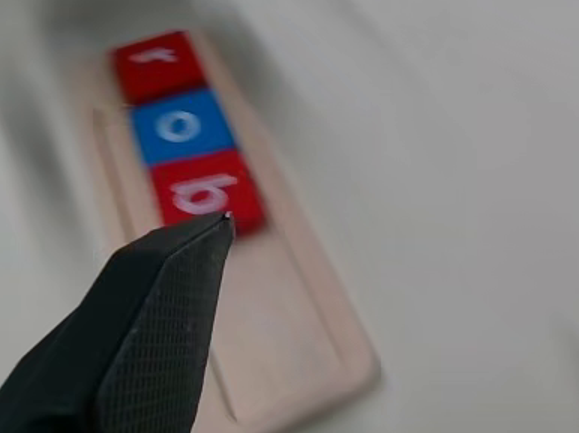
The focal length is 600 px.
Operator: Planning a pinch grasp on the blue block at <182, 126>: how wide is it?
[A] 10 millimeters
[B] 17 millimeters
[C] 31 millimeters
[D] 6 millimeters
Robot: C
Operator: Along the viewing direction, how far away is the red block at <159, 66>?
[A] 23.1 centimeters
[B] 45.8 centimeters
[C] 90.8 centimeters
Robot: A
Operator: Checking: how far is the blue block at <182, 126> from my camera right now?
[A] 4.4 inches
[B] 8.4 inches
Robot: B
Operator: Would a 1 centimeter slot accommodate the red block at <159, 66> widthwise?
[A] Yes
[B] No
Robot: B
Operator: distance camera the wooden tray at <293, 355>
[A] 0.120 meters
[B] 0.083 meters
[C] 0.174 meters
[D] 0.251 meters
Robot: C
